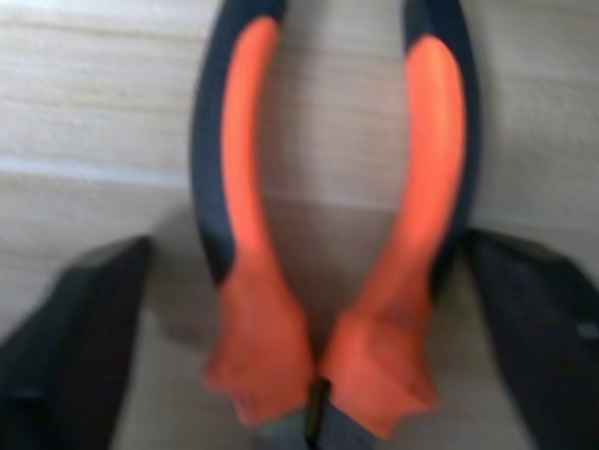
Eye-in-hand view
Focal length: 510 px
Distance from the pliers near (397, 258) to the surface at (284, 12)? Just about 5.6cm.
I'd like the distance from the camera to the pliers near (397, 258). Depth: 9.9cm.
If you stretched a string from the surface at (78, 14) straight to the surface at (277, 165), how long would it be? It comes to 5.9cm.
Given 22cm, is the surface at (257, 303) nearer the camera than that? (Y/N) Y
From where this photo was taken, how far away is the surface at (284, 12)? Roughly 10.3cm from the viewpoint.
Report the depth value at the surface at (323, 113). Its depth is about 11.5cm.
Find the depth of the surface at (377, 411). Roughly 9.3cm.
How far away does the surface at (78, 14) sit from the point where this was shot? 11.2cm from the camera.
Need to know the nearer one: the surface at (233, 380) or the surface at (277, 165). The surface at (233, 380), by the look of it.
